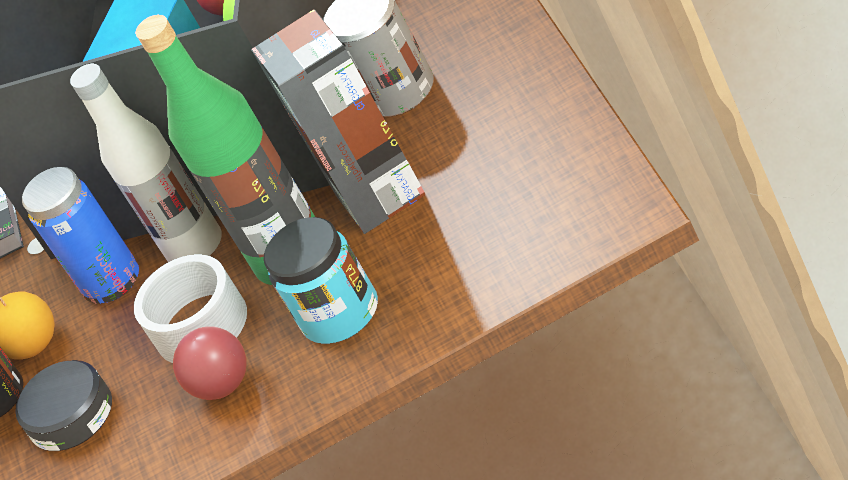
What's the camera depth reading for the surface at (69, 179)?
The range from the camera to the surface at (69, 179) is 2.61 m.
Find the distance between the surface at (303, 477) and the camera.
In camera coordinates, the surface at (303, 477) has a depth of 3.61 m.
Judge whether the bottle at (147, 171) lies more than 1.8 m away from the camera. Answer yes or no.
yes
